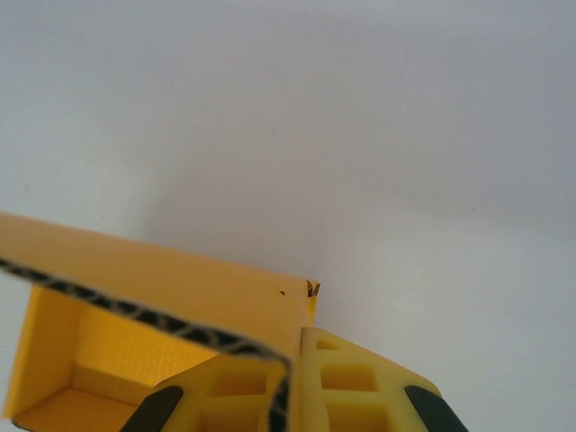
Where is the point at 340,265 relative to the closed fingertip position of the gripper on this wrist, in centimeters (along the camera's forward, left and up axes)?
(14.1, -3.3, 0.2)

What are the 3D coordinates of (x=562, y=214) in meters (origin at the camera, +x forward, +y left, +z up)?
(0.221, -0.174, 0.000)

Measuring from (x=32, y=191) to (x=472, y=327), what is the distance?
1.125 ft

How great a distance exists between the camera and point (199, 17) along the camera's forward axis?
0.300 meters

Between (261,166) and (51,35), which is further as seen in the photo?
(51,35)

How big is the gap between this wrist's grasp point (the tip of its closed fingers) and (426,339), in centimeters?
15.5

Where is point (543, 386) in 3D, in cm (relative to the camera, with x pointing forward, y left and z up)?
(20.2, -14.7, -9.9)

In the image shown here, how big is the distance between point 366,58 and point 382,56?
1.2 centimetres

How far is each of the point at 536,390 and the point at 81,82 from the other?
40.4 cm

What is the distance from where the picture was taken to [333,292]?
0.760ft

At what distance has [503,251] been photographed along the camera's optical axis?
222mm

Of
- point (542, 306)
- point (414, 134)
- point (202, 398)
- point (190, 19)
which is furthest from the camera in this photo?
point (190, 19)

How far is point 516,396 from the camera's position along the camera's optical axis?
20.3 cm

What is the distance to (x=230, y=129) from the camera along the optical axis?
27.1 cm

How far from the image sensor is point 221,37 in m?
0.292

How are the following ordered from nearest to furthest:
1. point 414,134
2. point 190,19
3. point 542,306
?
point 542,306 → point 414,134 → point 190,19

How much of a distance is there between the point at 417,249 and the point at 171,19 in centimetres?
28.0

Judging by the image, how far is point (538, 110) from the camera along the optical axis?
23.9 cm

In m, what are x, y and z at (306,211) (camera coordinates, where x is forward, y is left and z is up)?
(0.247, -0.011, 0.002)

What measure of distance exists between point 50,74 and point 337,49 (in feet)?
0.834

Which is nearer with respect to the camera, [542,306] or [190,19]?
[542,306]

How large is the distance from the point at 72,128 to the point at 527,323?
36.5 cm

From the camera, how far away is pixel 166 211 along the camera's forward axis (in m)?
0.263

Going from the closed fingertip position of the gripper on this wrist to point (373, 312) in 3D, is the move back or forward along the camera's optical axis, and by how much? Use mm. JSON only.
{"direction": "forward", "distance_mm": 132}

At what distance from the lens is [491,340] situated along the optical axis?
0.211m

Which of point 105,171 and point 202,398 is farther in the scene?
point 105,171

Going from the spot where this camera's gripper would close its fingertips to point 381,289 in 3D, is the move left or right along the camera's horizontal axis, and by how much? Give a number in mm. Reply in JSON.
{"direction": "right", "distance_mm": 58}
